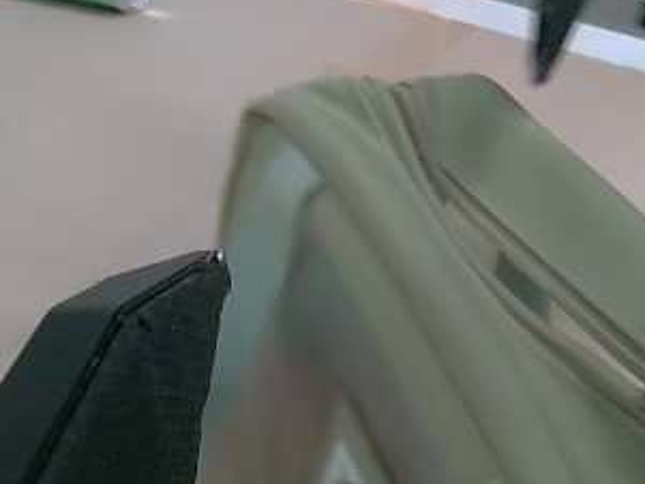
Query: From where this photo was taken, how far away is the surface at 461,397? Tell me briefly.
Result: Relative to the camera, the surface at 461,397 sits at a depth of 18.0 cm.
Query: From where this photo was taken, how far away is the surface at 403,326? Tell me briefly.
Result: Relative to the camera, the surface at 403,326 sits at a depth of 20.0 cm.
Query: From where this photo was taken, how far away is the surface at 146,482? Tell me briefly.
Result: Relative to the camera, the surface at 146,482 sits at a depth of 7.9 cm.
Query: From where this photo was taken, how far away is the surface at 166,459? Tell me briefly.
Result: Relative to the camera, the surface at 166,459 sits at a depth of 8.4 cm.
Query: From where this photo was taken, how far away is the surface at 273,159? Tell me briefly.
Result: Relative to the camera, the surface at 273,159 sits at a depth of 24.5 cm.
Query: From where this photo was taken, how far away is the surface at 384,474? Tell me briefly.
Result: Relative to the camera, the surface at 384,474 sits at a depth of 19.8 cm.
